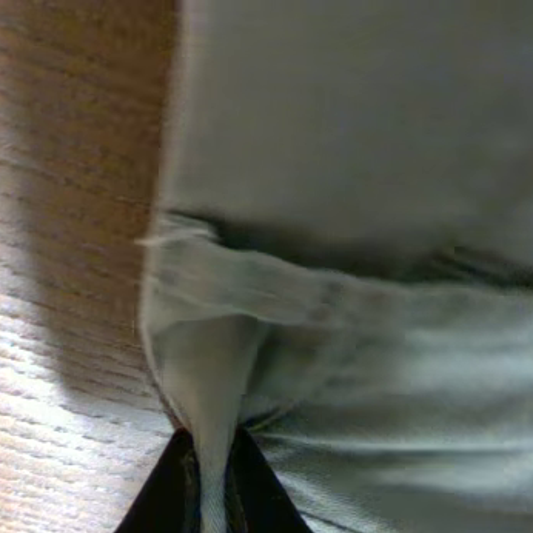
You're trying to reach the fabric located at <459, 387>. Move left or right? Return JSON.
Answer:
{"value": "right"}
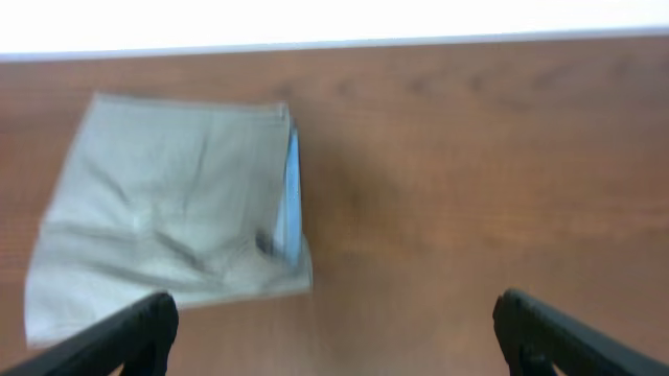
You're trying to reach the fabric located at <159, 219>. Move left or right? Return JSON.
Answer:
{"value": "left"}
